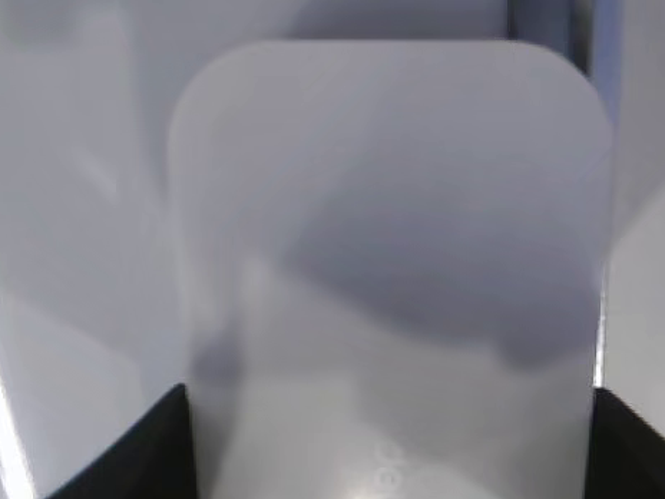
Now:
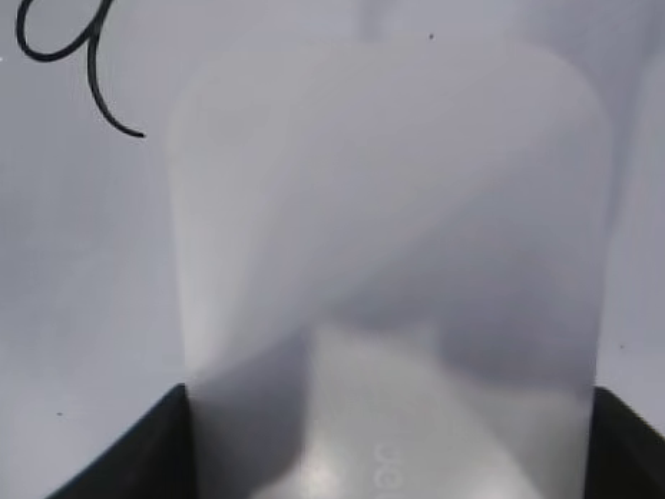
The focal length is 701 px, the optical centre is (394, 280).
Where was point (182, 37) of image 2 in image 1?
out of view
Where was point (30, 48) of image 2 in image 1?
out of view
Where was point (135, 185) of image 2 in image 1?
out of view
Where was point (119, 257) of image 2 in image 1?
out of view
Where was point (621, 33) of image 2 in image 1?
out of view
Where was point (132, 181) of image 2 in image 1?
out of view
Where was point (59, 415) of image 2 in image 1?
out of view
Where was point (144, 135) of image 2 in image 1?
out of view
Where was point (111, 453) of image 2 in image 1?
on the gripper
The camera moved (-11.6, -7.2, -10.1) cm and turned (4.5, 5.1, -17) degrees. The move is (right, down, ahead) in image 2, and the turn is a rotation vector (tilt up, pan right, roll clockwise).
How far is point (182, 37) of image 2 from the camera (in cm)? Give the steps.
In image 1: out of view, so can't triangulate
Depth ≈ 19.4 cm
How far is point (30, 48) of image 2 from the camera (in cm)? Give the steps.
In image 1: out of view, so can't triangulate
Depth ≈ 19.5 cm
